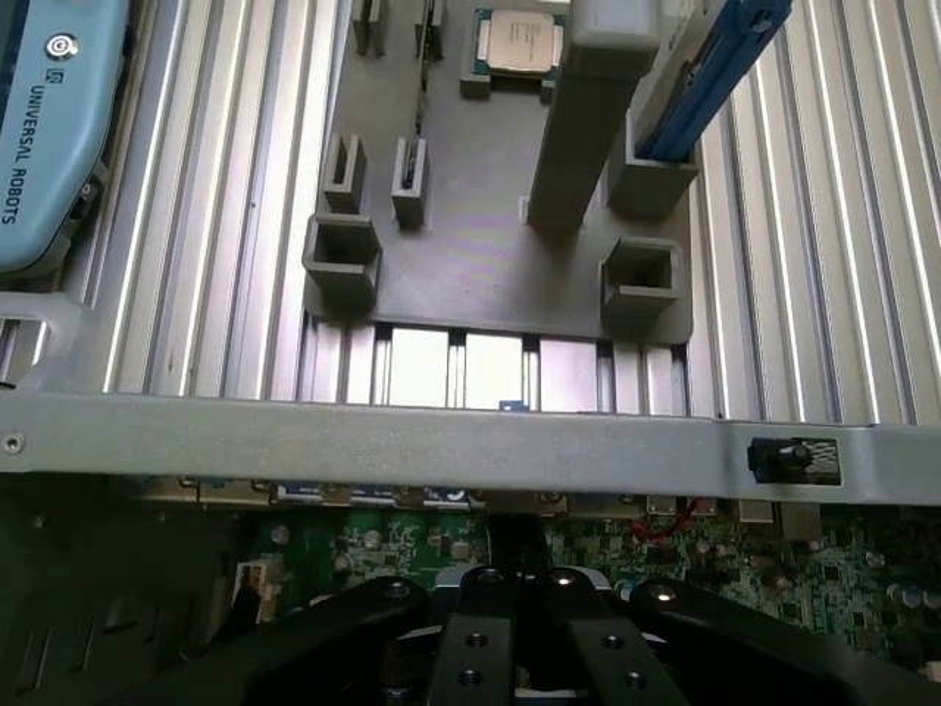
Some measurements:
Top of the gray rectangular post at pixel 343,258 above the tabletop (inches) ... 1.8
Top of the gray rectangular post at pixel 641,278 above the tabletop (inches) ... 1.8
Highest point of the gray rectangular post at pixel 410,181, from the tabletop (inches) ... 1.3
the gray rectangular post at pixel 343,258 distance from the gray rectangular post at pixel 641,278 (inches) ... 6.1
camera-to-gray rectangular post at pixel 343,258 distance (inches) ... 11.8
